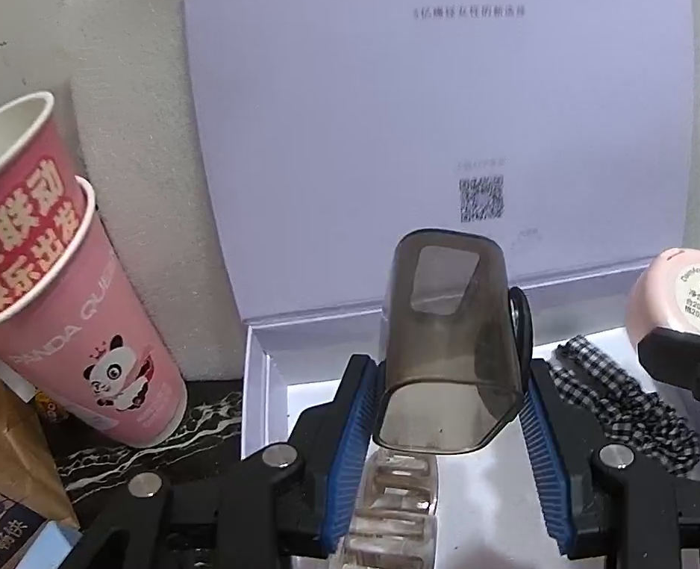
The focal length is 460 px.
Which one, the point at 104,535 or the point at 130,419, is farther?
the point at 130,419

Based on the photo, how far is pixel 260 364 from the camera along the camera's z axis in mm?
210

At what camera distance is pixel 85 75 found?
16.1 centimetres

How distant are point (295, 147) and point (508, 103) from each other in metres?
0.09

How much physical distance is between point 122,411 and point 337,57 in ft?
0.61

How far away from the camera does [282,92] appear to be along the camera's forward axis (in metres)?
0.16

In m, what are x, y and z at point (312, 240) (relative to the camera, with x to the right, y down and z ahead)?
(-0.016, -0.018, 0.191)

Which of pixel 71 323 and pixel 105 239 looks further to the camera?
pixel 105 239

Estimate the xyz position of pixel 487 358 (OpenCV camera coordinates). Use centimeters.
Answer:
(2.7, 1.5, 8.9)

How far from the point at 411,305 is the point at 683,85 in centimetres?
17.5

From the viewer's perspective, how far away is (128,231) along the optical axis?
0.644 ft

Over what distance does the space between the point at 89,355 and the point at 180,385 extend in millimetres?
82

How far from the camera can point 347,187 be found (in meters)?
0.18

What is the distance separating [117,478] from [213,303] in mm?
124

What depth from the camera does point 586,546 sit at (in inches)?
2.36

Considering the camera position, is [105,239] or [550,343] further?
[550,343]

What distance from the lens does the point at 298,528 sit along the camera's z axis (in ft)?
0.23

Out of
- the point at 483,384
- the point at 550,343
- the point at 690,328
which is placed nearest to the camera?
the point at 483,384

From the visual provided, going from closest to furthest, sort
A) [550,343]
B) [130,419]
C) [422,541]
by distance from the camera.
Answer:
[422,541], [130,419], [550,343]

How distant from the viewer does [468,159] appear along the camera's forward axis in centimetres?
17.4

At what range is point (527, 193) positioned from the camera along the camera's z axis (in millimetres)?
180

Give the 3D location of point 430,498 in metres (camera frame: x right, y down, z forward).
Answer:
(0.030, 0.090, 0.176)

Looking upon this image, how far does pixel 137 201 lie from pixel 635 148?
0.740 feet
